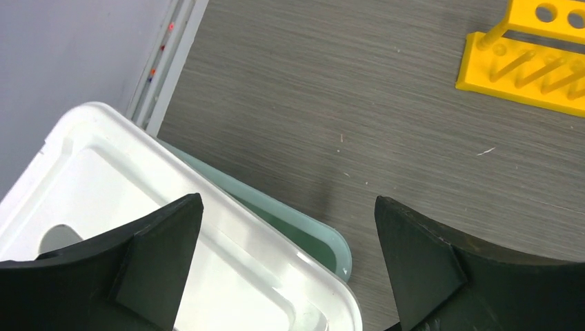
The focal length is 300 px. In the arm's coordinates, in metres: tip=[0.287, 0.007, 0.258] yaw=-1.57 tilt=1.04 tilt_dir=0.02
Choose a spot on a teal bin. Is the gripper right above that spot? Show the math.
Teal bin: pixel (315, 237)
Spot straight below the gripper: (293, 208)
Offset right in the picture ≈ 0.018 m
Offset up in the picture ≈ -0.023 m
Picture right, in the arm's axes = (cos(yaw), sin(yaw)) = (cos(-1.57), sin(-1.57)) = (0.001, -1.000)
Picture up, in the arm's axes = (-sin(yaw), cos(yaw)) = (1.000, 0.001)
Move = offset right × picture right + offset up × picture up = 0.018 × (0.001, -1.000) + (-0.023) × (1.000, 0.001) = (-0.023, -0.018) m
Target = tip + move = (0.287, 0.007) + (-0.023, -0.018) = (0.264, -0.011) m
Distance to move = √((-0.023)² + (-0.018)²) = 0.029 m
Lined up (within 0.02 m)? 0.029 ≥ 0.02, so no
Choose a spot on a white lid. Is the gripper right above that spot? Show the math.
White lid: pixel (102, 176)
Spot straight below the gripper: (293, 208)
Offset right in the picture ≈ -0.134 m
Offset up in the picture ≈ 0.022 m
Picture right, in the arm's axes = (cos(yaw), sin(yaw)) = (cos(-1.57), sin(-1.57)) = (0.001, -1.000)
Picture up, in the arm's axes = (-sin(yaw), cos(yaw)) = (1.000, 0.001)
Move = offset right × picture right + offset up × picture up = -0.134 × (0.001, -1.000) + 0.022 × (1.000, 0.001) = (0.022, 0.134) m
Target = tip + move = (0.287, 0.007) + (0.022, 0.134) = (0.309, 0.141) m
Distance to move = √(0.022² + 0.134²) = 0.136 m
Lined up (within 0.02 m)? 0.136 ≥ 0.02, so no
